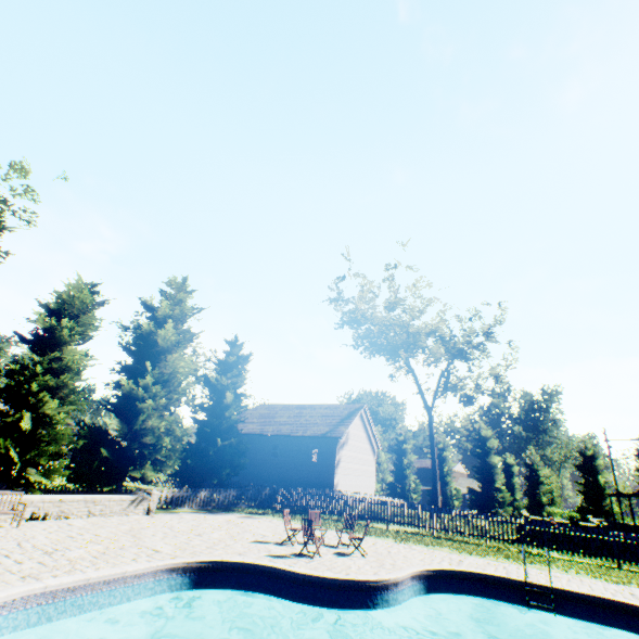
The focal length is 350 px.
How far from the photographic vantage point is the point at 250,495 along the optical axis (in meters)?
23.3

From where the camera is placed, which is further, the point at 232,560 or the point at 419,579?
the point at 419,579

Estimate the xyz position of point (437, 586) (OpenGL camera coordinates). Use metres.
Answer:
(3.84, -8.68, -10.95)

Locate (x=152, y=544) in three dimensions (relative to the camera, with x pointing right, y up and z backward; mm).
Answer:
(-5292, -7200, -11087)

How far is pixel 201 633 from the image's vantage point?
9.18 metres

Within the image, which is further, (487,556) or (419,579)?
(487,556)

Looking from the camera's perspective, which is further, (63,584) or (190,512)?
(190,512)

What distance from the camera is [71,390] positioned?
16097 millimetres

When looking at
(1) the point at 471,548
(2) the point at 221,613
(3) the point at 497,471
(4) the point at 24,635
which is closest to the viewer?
(4) the point at 24,635

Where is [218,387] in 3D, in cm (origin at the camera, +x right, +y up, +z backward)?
(-761, -532, -2655)

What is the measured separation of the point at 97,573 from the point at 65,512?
25.9 ft

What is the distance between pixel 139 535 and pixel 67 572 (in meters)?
4.62

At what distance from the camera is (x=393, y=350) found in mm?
35155

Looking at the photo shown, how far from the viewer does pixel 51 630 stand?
276 inches

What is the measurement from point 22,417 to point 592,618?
2136 centimetres

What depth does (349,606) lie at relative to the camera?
896 cm

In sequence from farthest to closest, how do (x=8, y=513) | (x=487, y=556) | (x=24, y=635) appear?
1. (x=487, y=556)
2. (x=8, y=513)
3. (x=24, y=635)

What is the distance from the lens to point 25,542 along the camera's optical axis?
996 cm

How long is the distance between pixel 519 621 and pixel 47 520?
54.7ft

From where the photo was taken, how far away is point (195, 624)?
920 centimetres

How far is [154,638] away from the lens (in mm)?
8634

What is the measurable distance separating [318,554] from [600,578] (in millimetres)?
10295

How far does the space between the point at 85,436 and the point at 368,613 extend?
1595 centimetres
